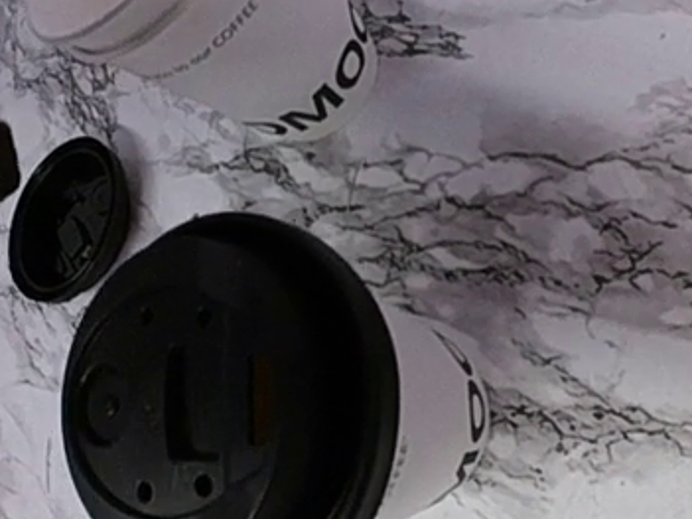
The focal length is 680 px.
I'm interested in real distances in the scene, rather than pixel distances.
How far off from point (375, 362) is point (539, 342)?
0.108m

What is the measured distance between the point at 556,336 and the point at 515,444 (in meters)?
0.039

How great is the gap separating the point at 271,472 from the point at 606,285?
0.143 m

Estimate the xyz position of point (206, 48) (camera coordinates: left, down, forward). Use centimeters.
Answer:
(4.5, -6.6, 20.6)

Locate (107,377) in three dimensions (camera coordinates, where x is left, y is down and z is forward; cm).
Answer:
(5.3, 2.6, 14.3)

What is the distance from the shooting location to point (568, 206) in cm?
22.7

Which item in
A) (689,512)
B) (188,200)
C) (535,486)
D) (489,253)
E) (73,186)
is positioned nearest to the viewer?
(689,512)

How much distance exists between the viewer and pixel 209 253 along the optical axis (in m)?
0.136

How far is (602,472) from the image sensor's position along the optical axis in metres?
0.201

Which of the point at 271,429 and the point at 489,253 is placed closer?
the point at 271,429

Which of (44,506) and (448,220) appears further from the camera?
(44,506)

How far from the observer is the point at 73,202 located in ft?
1.187

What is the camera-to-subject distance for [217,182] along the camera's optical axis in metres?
0.312

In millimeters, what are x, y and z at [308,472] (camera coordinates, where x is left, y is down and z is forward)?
(7, 39, 120)

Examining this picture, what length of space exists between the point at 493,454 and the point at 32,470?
262 millimetres

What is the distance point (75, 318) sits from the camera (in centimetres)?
34.7

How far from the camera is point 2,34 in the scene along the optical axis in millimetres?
483

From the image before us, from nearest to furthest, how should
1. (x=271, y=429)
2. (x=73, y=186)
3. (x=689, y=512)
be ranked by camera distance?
(x=271, y=429)
(x=689, y=512)
(x=73, y=186)

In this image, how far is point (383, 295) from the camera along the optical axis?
10.08 inches

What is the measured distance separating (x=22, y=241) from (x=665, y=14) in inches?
13.24

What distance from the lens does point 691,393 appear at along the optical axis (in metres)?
0.192

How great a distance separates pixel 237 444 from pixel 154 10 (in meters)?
0.125
